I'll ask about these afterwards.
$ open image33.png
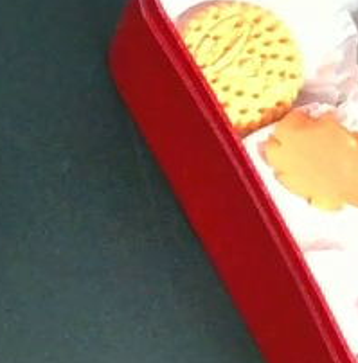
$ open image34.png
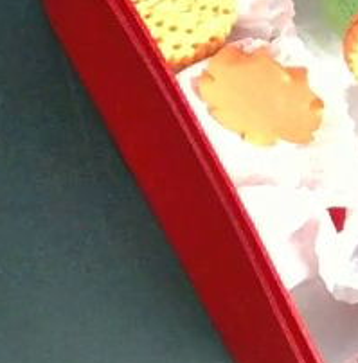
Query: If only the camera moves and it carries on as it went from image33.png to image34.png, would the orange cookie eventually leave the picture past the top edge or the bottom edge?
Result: The top edge
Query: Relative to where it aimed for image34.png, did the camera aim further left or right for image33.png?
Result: Left
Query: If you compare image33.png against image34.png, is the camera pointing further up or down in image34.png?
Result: Down
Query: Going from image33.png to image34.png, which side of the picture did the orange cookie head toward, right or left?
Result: Left
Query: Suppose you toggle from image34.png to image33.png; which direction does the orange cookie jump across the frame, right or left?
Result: Right
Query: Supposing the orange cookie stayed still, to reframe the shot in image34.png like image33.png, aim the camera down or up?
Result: Up
